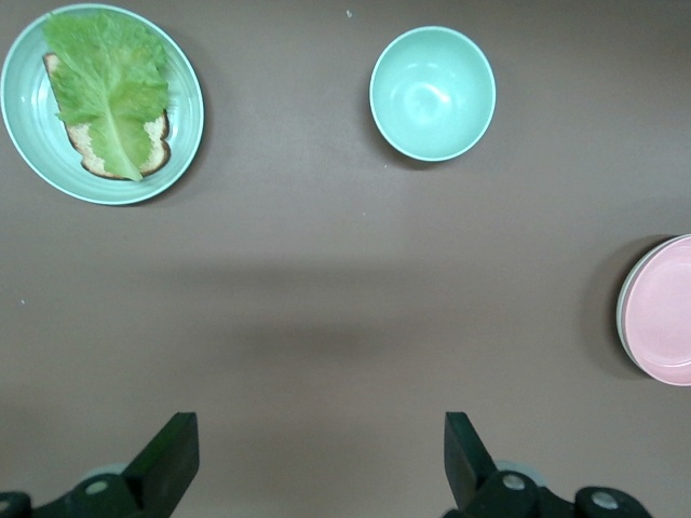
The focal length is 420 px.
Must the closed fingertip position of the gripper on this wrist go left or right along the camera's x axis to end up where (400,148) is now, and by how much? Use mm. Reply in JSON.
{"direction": "right", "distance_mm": 64}

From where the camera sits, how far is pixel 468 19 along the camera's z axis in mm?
476

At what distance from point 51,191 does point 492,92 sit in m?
0.495

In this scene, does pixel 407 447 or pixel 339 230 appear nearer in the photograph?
pixel 339 230

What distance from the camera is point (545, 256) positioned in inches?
20.81

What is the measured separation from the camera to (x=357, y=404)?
1.753 ft

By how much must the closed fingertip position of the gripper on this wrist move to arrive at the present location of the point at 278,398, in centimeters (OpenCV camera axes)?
(-7.9, 10.7, 36.0)

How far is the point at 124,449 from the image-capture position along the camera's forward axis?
51.7 cm

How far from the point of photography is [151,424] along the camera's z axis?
20.27 inches

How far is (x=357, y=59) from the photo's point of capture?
47.1 centimetres

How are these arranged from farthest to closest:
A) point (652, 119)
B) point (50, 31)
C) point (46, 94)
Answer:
1. point (652, 119)
2. point (46, 94)
3. point (50, 31)

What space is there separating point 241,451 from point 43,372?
0.254m

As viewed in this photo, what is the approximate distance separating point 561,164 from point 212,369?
1.635ft

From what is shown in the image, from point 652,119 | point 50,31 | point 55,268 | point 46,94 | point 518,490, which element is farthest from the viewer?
point 652,119

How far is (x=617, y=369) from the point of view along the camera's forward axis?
1.846 ft

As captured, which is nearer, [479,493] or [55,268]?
[479,493]

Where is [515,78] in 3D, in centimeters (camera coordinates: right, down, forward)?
(19.7, -21.9, 49.1)

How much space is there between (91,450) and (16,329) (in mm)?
172

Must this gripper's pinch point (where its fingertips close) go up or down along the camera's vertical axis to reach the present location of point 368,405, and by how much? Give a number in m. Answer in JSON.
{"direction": "down", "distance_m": 0.119}

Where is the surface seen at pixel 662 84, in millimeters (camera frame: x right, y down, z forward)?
(384, -219, 508)

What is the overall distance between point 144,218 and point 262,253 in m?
0.140

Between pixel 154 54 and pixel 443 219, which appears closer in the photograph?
pixel 154 54

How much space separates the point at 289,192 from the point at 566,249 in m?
0.354

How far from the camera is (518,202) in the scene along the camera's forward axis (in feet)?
1.688

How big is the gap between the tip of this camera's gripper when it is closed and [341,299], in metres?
0.349

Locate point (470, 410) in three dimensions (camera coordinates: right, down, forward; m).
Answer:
(0.160, 0.194, 0.551)

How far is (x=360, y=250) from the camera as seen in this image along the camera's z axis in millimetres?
506
